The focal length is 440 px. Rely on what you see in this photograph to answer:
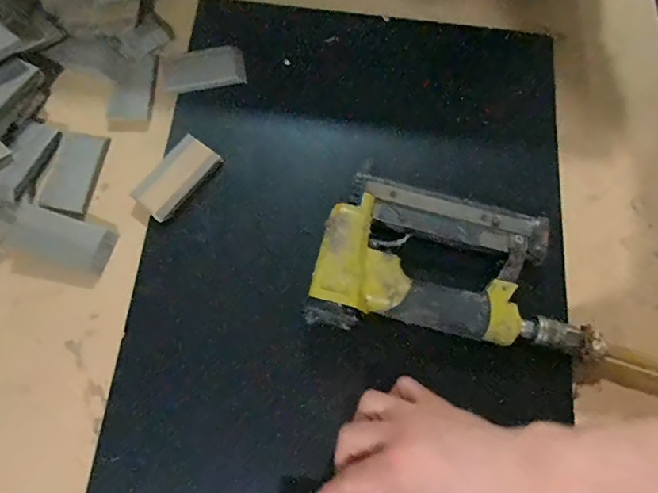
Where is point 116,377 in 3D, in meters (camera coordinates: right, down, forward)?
(-0.175, 0.108, 0.365)

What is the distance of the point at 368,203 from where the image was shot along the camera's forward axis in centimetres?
37.7

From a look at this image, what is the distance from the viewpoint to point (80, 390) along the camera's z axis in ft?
1.196

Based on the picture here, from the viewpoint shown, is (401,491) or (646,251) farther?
(646,251)

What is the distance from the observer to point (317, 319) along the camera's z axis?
1.185ft

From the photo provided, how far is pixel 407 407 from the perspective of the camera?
32.2 cm

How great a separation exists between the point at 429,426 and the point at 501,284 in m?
0.133

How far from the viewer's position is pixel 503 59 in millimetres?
441

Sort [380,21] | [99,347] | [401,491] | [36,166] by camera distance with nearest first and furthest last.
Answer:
[401,491] < [99,347] < [36,166] < [380,21]

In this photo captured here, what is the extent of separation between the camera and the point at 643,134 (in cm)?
43.6

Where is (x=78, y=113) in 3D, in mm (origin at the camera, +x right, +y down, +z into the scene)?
(-243, -129, 430)

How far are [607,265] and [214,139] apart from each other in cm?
37.8

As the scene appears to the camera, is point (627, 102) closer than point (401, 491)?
No

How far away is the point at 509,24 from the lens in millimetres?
507

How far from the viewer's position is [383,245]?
14.72 inches

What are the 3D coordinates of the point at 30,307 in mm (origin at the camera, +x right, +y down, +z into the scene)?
(-260, 53, 386)

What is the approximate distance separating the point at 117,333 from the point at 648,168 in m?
0.513

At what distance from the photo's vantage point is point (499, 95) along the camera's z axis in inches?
17.19

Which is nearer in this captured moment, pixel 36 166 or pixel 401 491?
pixel 401 491

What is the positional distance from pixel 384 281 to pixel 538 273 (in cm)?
13.4

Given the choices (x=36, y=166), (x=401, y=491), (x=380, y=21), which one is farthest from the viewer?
(x=380, y=21)

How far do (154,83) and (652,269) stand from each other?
0.504m

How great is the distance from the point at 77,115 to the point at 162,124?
8.4cm
